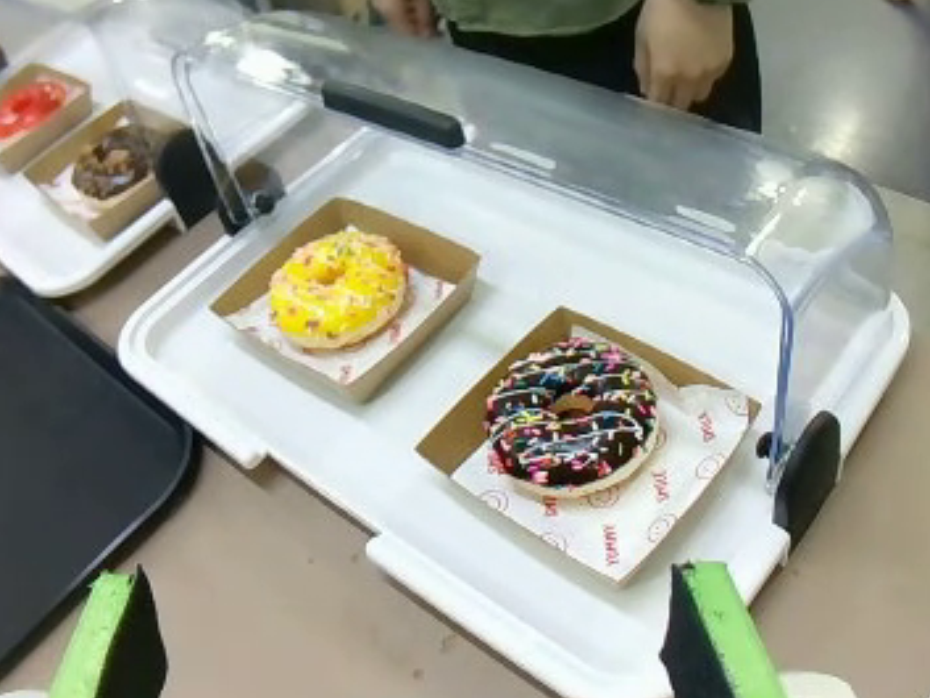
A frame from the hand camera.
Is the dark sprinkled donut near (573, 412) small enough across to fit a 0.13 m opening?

Yes

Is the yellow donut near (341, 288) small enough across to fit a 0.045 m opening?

No

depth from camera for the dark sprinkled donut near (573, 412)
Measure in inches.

19.8 in

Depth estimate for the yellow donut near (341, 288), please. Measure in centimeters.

61.1 cm

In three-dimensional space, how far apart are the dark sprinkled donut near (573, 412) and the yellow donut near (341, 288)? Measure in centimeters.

18.7 cm

